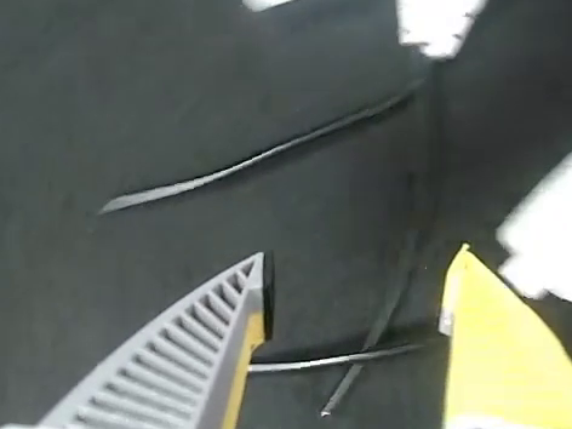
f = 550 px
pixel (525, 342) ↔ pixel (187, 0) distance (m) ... 0.153
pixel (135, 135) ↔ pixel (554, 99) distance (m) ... 0.142
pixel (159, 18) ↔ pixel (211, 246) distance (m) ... 0.081
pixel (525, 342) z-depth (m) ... 0.099
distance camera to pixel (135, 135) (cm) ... 19.2
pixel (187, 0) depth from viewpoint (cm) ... 18.9
